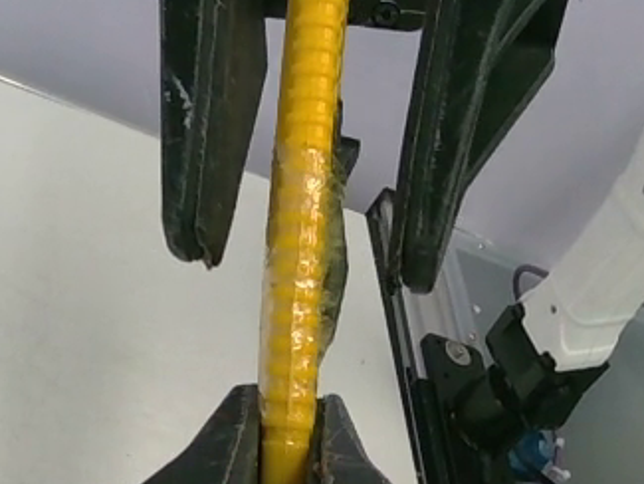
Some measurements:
Input: depth check: the spot at (205, 231) vs the spot at (575, 34), which is farther
Output: The spot at (575, 34)
Input: is the spot at (74, 288) closer than 27 cm to the camera
(Y/N)
Output: N
Input: From the camera's point of view, which is nearer: the spot at (18, 66) or the spot at (539, 363)?
Output: The spot at (539, 363)
Input: how far is the spot at (355, 332) from the spot at (539, 363) in real life
Output: About 18.3 cm
Input: Tell me the distance from the viewpoint to the spot at (6, 70).
Output: About 74.9 cm
Input: Determine the distance from the spot at (18, 66) to the spot at (74, 288).
Output: About 28.5 cm
Input: How far away does the spot at (355, 332) sit from the point where this was shot?
Output: About 70.1 cm
